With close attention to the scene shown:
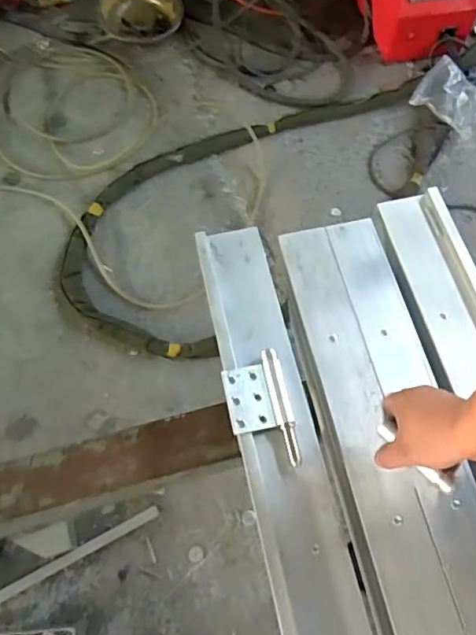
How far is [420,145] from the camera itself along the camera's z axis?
5.218ft

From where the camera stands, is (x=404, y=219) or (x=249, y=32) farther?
(x=249, y=32)

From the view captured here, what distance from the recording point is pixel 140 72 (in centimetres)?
165.0

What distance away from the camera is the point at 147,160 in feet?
4.877

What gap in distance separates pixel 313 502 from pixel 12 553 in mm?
775

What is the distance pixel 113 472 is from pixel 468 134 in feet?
4.551

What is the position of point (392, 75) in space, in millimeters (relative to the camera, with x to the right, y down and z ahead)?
(506, -795, 1736)

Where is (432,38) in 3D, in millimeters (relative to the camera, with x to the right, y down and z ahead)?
(642, -920, 1734)

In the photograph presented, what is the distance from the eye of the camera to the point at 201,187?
1520 millimetres

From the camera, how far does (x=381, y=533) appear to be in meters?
0.634

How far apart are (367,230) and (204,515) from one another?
70.7 cm

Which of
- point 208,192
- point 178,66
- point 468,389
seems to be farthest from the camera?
point 178,66

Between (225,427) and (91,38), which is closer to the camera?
(225,427)

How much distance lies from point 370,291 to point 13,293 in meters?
0.990

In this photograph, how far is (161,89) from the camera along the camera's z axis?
1.639 meters

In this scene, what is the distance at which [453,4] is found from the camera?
1641 mm

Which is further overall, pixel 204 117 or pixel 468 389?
pixel 204 117

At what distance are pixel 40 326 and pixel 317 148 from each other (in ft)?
2.967

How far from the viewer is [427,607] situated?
604 millimetres

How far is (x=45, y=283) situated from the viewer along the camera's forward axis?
4.617ft

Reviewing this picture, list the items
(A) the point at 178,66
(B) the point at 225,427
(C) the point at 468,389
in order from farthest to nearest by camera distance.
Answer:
(A) the point at 178,66
(B) the point at 225,427
(C) the point at 468,389

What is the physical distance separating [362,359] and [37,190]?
1.126 meters

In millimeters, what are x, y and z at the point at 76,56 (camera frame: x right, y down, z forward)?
(-493, -800, 1656)
